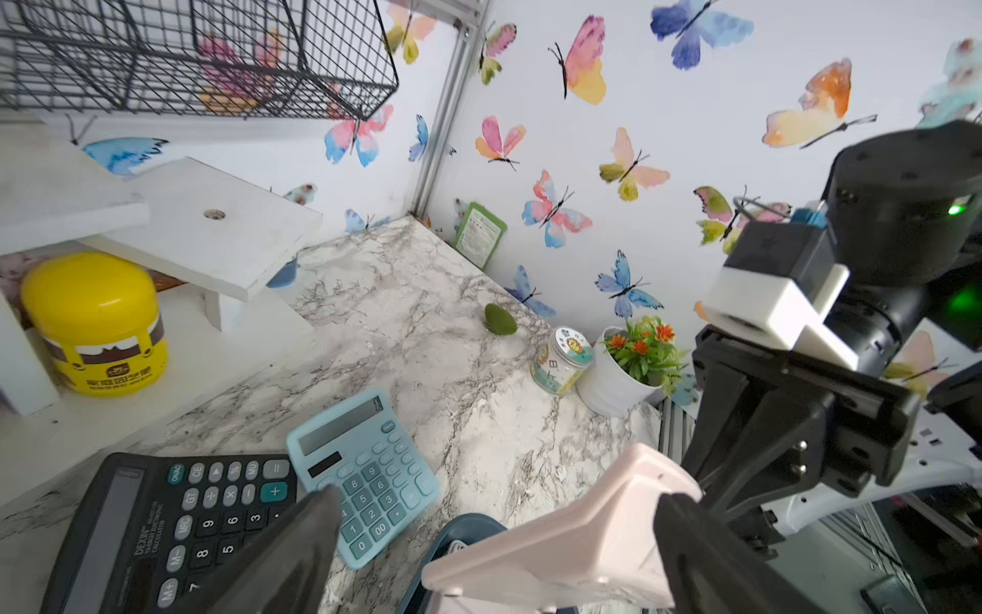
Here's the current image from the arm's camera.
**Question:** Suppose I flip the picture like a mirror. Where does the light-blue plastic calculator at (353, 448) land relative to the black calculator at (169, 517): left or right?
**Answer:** Left.

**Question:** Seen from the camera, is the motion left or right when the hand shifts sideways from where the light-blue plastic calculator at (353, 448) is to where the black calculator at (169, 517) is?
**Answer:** Left.

